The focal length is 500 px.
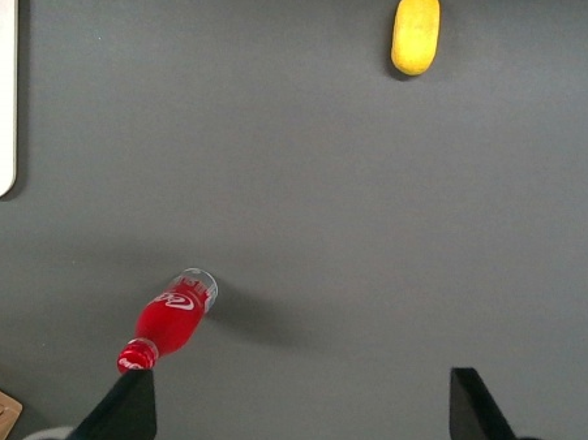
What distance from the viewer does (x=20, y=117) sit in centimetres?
58.2

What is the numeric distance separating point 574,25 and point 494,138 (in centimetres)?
14.9

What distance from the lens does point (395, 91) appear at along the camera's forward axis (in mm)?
549

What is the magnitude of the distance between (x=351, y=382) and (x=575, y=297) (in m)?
0.290

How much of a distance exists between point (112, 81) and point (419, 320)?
1.473 feet

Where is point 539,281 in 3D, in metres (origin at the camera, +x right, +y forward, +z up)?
(0.293, 0.582, -0.074)

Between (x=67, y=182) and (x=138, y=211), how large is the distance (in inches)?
3.46

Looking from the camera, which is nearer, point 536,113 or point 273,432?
point 536,113

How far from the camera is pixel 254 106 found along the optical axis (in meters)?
0.562

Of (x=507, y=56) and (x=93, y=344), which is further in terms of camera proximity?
(x=93, y=344)

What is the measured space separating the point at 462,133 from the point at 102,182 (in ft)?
1.362

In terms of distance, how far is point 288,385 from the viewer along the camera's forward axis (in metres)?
0.627

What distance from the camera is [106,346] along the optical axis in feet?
2.072

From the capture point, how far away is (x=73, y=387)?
645 millimetres

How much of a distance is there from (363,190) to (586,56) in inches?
11.38

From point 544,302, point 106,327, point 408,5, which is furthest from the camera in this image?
point 106,327

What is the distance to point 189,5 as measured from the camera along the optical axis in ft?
1.790

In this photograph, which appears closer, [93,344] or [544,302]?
[544,302]

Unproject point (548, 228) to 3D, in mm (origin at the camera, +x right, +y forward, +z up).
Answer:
(298, 569, -10)

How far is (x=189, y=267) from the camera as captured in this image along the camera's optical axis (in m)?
0.605

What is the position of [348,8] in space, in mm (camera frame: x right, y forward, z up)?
(59, 535, 230)

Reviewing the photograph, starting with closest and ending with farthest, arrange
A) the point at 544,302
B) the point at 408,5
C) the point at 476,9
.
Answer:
the point at 408,5 < the point at 476,9 < the point at 544,302

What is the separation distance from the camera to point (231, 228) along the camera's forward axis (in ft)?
1.941
